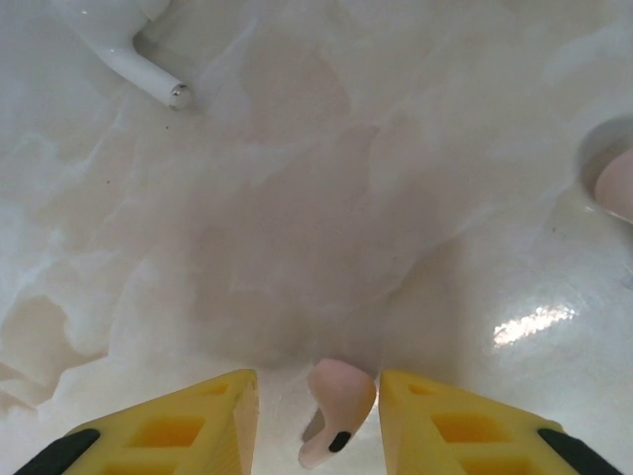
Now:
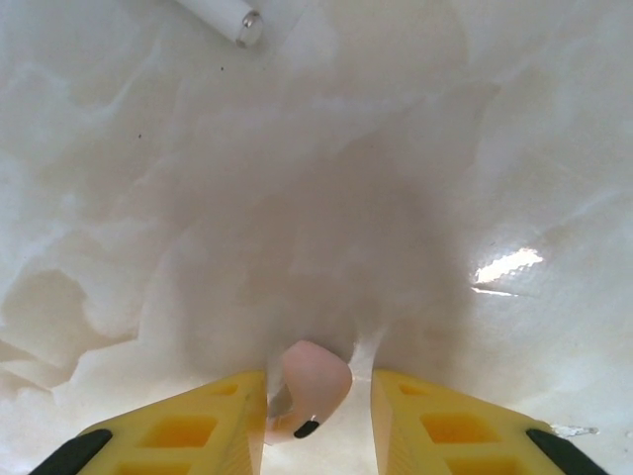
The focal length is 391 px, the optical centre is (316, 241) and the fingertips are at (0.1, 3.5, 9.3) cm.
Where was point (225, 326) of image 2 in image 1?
[179, 341]
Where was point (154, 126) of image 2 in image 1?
[119, 173]
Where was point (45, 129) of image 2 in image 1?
[39, 180]
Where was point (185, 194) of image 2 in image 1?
[142, 227]
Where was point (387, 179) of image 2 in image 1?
[299, 207]
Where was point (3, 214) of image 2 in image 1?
[4, 249]
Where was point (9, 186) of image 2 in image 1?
[10, 227]
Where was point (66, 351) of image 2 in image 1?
[49, 370]
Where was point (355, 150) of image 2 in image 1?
[271, 185]
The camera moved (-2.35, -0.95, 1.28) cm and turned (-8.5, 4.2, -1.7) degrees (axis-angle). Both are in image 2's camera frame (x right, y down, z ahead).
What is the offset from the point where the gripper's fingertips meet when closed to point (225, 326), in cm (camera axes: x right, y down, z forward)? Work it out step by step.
Match in image 1: (179, 341)
Lens distortion: small
With the camera's turn undone = (179, 341) rotated by (8.5, -4.2, 1.7) degrees = (148, 278)
Disparity in x = 148 - 225 = -77 px
Pixels from centre = 148 - 316 = -168 px
Depth = (focal length * move right - pixels from centre * move ahead) / disparity = (391 * (-2.35) - (-168) * 1.28) / (-77) = (-918.85 - (-215.04)) / (-77) = -703.81 / (-77) = 9.1 cm
Right of the camera = (x - centre x) * depth / focal length = (225 - 316) * 9.1 / 391 = -2.1 cm
Down from the camera = (y - centre y) * depth / focal length = (326 - 241) * 9.1 / 391 = 2.0 cm
Offset = (right, down, depth) - fingertips = (-2.1, 2.0, 9.1) - (0.1, 3.5, 9.3) = (-2.2, -1.5, -0.2) cm
If I closed now, would that point be between the fingertips? maybe
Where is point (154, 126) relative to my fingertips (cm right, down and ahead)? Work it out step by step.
Match in image 1: (119, 173)
Lens distortion: small
With the camera's turn undone = (119, 173) rotated by (8.5, -4.2, 1.7) degrees = (76, 100)
Disparity in x = 76 - 154 = -78 px
Pixels from centre = 76 - 316 = -240 px
Depth = (focal length * move right - pixels from centre * move ahead) / disparity = (391 * (-2.35) - (-240) * 1.28) / (-78) = (-918.85 - (-307.2)) / (-78) = -611.65 / (-78) = 7.8 cm
Right of the camera = (x - centre x) * depth / focal length = (154 - 316) * 7.8 / 391 = -3.2 cm
Down from the camera = (y - centre y) * depth / focal length = (126 - 241) * 7.8 / 391 = -2.3 cm
Offset = (right, down, depth) - fingertips = (-3.2, -2.3, 7.8) - (0.1, 3.5, 9.3) = (-3.3, -5.8, -1.5) cm
If I closed now, would that point be between the fingertips? no
